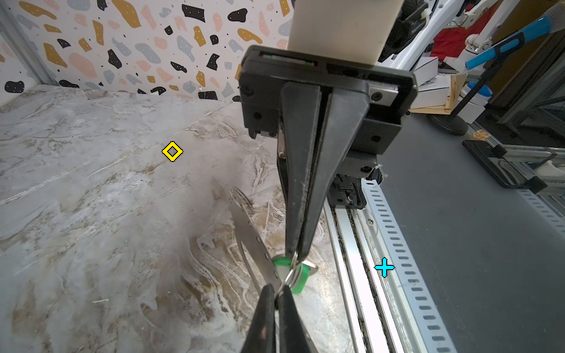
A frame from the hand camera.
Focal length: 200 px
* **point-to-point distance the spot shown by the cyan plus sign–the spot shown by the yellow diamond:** 446 millimetres.
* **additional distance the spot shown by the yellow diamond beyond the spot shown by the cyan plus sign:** 108 millimetres.
